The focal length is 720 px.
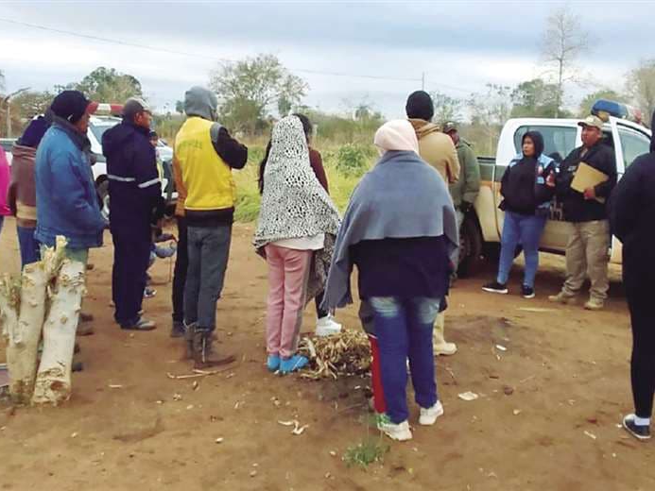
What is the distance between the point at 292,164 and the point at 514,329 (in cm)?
265

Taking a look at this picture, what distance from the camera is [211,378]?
516 centimetres

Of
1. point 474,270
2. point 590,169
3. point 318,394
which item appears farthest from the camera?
point 474,270

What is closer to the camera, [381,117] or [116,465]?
[116,465]

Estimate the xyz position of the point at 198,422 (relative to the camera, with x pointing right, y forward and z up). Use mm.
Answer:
(-799, 4442, -1093)

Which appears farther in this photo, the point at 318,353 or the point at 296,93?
the point at 296,93

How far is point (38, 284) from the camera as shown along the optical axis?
4.56m

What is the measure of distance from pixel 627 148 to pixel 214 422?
529 cm

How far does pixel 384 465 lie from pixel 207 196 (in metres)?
2.32

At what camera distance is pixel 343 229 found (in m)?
4.18

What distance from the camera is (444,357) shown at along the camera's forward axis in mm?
5491

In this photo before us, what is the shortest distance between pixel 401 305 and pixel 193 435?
4.76ft

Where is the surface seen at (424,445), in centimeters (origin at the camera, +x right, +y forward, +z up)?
(56, 415, -116)

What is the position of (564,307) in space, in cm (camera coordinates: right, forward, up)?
(245, 741, -64)

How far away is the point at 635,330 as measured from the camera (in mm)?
4221

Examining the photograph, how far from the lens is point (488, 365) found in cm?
539

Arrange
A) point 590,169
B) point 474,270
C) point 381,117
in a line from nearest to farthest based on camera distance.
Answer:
1. point 590,169
2. point 474,270
3. point 381,117

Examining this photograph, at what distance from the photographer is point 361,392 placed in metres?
4.86

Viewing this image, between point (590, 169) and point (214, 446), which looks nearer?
point (214, 446)

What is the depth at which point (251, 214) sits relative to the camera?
13.5m

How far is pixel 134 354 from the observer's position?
18.5 ft

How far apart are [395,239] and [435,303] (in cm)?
46

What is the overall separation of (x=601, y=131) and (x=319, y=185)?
3.64 m
